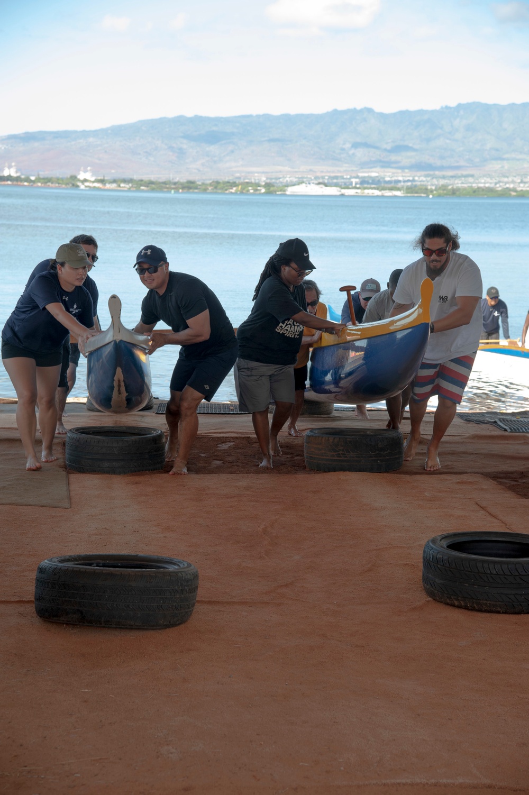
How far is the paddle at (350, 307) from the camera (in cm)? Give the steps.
Edges: (347, 285), (349, 324)
Physical size ≈ 35.5 cm
Size in the image = √((349 − 347)² + (324 − 285)²) = 39 px
Focal length ≈ 890 px
Distance = focal length × physical size / size in the image = 890 × 35.5 / 39 = 810.1 cm
